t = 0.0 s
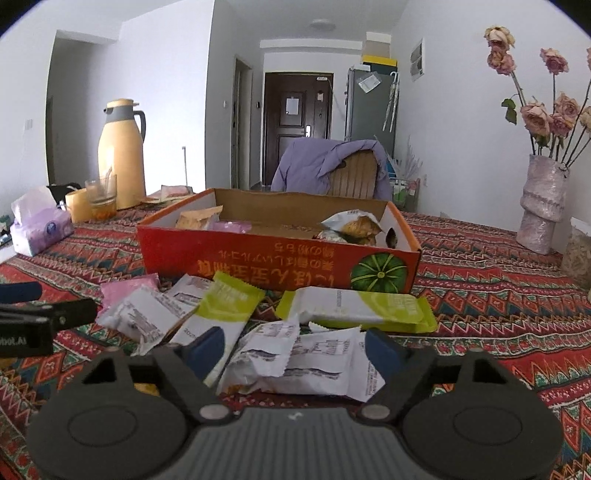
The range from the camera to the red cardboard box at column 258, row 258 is 285 millimetres.
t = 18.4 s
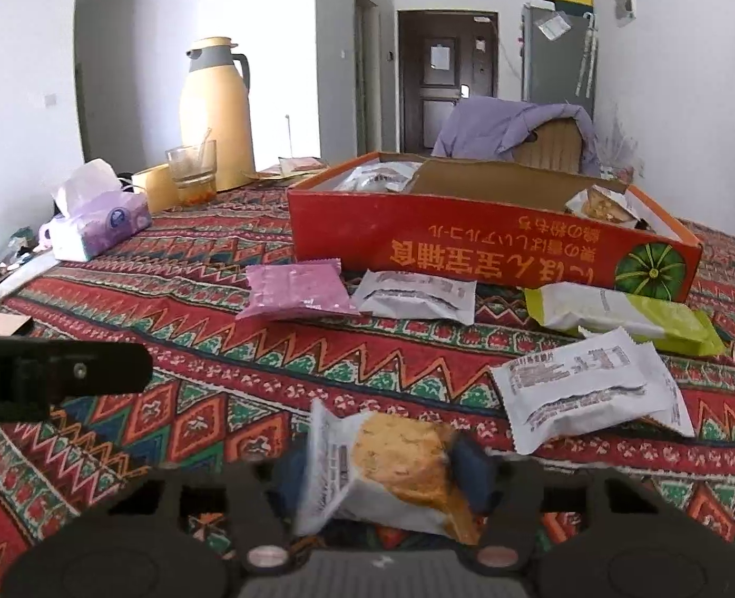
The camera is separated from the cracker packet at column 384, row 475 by 112 millimetres.
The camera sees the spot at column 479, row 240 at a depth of 273 millimetres.
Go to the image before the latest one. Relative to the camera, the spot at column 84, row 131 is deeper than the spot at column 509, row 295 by 2191 millimetres.
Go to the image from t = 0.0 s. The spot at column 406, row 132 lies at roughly 2237 millimetres from the camera.
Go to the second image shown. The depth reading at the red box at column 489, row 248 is 273 millimetres.
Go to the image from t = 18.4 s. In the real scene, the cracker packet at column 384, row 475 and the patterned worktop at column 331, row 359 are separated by 117 millimetres, point to point.
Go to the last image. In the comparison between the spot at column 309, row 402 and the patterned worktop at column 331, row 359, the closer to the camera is the spot at column 309, row 402.
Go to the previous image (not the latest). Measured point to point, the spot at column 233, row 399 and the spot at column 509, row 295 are 376 millimetres apart.
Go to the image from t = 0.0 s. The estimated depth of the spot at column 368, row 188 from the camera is 1175 millimetres.
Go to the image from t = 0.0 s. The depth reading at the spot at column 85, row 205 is 534 millimetres.
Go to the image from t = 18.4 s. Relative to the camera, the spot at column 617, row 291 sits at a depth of 243 millimetres.
